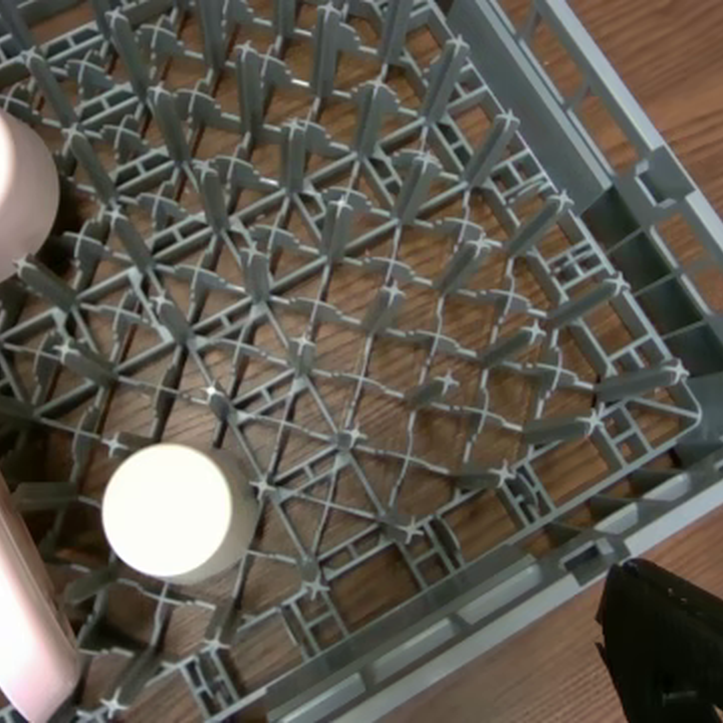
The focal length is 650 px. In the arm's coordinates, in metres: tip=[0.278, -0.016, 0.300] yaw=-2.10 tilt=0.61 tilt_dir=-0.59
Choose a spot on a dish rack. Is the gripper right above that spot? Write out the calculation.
Dish rack: at (703, 402)
Spot straight below the gripper: (275, 506)
Gap right in the picture: about 0.257 m
Gap up in the picture: about 0.063 m
Picture right, in the arm's axes = (cos(yaw), sin(yaw)) = (cos(-2.10), sin(-2.10)) = (-0.505, -0.863)
Picture up, in the arm's axes = (-sin(yaw), cos(yaw)) = (0.863, -0.505)
Move = gap right * picture right + gap up * picture up = 0.257 * (-0.505, -0.863) + 0.063 * (0.863, -0.505) = (-0.075, -0.254) m
Goal = tip + move = (0.278, -0.016) + (-0.075, -0.254) = (0.203, -0.270) m
Distance to move = sqrt((-0.075)^2 + (-0.254)^2) = 0.265 m
Lined up (within 0.02 m)? 0.265 >= 0.02, so no
